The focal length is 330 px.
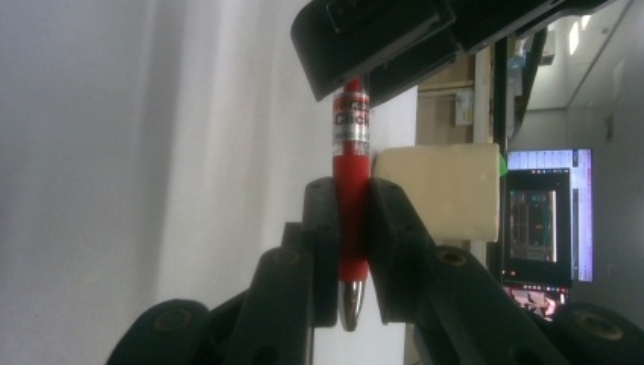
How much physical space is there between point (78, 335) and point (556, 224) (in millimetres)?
1826

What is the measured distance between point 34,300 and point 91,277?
0.01 meters

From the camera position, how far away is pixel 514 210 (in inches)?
62.34

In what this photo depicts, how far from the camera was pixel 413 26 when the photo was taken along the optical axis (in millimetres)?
73

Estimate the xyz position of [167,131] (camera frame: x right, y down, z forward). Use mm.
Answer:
(-57, -19, 122)

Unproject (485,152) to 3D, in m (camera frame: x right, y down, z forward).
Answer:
(0.135, -0.024, 0.272)

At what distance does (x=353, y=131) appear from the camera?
0.280 ft

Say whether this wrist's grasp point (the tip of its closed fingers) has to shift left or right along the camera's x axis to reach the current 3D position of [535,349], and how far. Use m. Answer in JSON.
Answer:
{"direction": "right", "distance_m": 0.021}

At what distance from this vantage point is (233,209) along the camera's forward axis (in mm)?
154

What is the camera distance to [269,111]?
0.18 m

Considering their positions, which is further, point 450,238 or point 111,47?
point 450,238

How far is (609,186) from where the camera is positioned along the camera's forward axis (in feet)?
9.69

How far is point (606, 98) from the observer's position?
10.335ft

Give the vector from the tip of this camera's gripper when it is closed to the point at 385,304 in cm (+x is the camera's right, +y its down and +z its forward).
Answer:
(0.5, 2.0, -4.0)

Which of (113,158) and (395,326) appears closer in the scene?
(113,158)

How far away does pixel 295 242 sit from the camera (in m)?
0.07

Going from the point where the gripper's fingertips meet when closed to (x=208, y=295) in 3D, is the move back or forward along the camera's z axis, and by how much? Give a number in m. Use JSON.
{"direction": "forward", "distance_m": 0.030}

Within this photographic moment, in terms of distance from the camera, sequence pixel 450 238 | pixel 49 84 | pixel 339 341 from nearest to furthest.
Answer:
pixel 49 84 → pixel 339 341 → pixel 450 238

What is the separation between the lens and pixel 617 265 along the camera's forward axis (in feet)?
9.19

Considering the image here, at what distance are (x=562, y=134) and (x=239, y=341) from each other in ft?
14.26

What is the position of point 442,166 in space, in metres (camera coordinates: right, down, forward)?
(0.105, -0.014, 0.286)

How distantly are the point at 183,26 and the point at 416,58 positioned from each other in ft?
0.29

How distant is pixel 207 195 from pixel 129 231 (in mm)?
36

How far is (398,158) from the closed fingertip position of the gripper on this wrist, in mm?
207

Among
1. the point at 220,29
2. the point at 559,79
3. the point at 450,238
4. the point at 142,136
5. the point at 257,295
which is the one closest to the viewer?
the point at 257,295

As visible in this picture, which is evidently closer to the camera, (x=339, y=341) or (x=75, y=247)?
(x=75, y=247)

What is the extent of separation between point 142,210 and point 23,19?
0.200 feet
